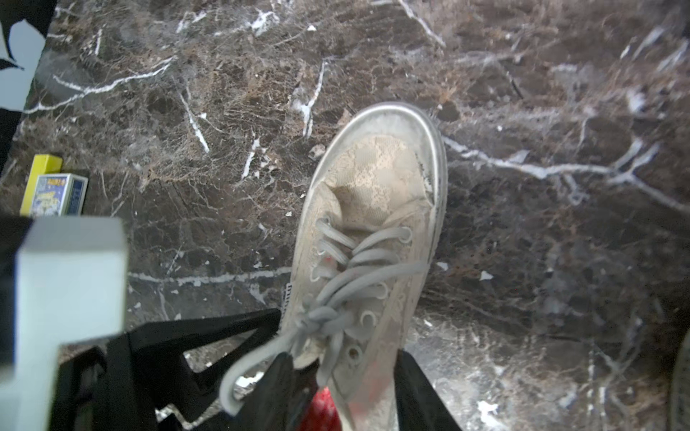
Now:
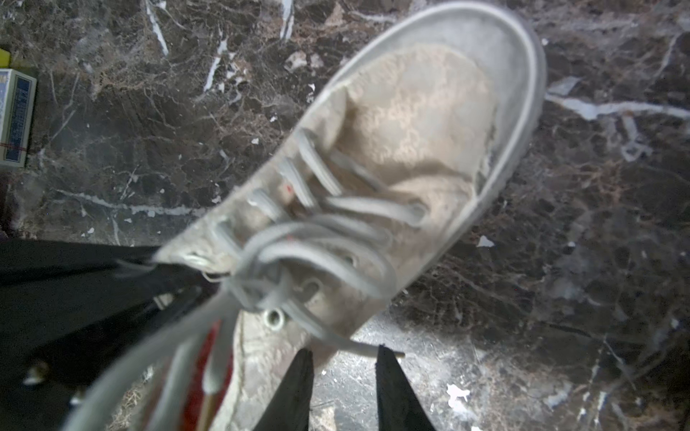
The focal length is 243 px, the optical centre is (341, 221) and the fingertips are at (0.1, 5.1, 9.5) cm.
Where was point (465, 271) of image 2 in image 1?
[474, 301]
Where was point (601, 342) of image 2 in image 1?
[590, 345]
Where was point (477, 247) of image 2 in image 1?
[480, 280]
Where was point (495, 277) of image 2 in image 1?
[498, 302]
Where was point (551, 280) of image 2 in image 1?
[542, 299]
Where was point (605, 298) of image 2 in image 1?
[585, 309]
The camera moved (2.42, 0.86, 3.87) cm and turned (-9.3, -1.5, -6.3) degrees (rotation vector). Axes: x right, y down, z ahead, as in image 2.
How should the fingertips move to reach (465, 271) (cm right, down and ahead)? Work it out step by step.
Match in image 1: (474, 301)
Lens distortion: small
With the camera's turn undone = (474, 301) rotated by (9.3, 1.5, 6.3) degrees = (469, 274)
Disparity in x = 469 - 465 = 4 px, too small to triangulate
Depth ≈ 13.5 cm
Right of the camera ≈ 6.9 cm
Down from the camera ≈ 2.6 cm
Offset = (right, down, depth) - fingertips = (6.9, 2.6, 13.5) - (0.1, 5.1, 9.5) = (6.8, -2.5, 4.0) cm
Between the fingers? no
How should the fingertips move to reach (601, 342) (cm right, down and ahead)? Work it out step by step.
Match in image 1: (590, 345)
Lens distortion: small, but non-square pixels can throw off triangulation
Depth ≈ 11.7 cm
Right of the camera ≈ 12.6 cm
Down from the camera ≈ 5.5 cm
Offset = (right, down, depth) - fingertips = (12.6, 5.5, 11.7) - (0.1, 5.1, 9.5) = (12.5, 0.4, 2.2) cm
Between the fingers? no
